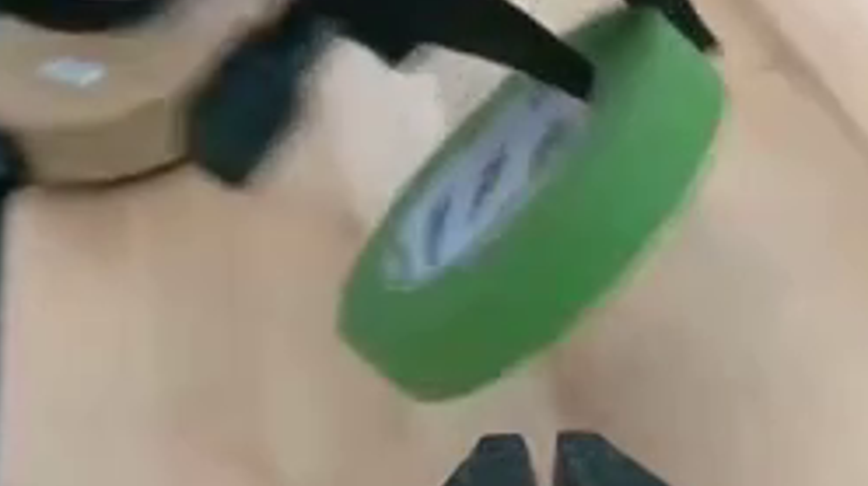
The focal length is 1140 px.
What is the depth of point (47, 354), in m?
0.44
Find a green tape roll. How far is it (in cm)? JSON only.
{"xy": [551, 190], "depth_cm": 26.5}
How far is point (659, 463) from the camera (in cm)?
34.1
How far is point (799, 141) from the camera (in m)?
0.42
